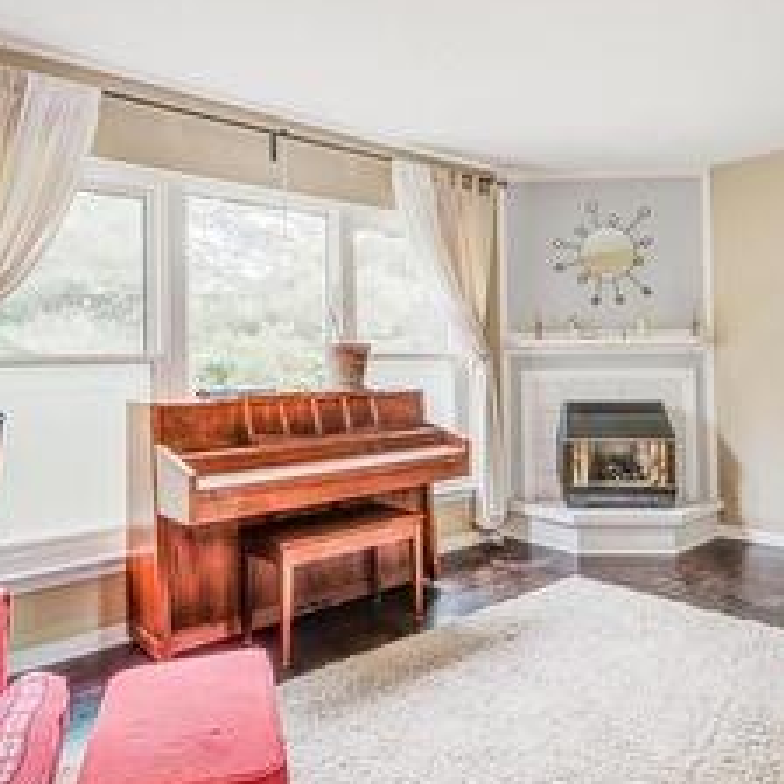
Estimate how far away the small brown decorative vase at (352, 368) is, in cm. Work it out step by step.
Opposite edges: (350, 340), (350, 391)
True size ≈ 26.3 cm
Apparent size = 391 - 340 = 51 px
Focal length ≈ 710 px
Depth = focal length · true size / apparent size = 710 · 26.3 / 51 = 366.1 cm
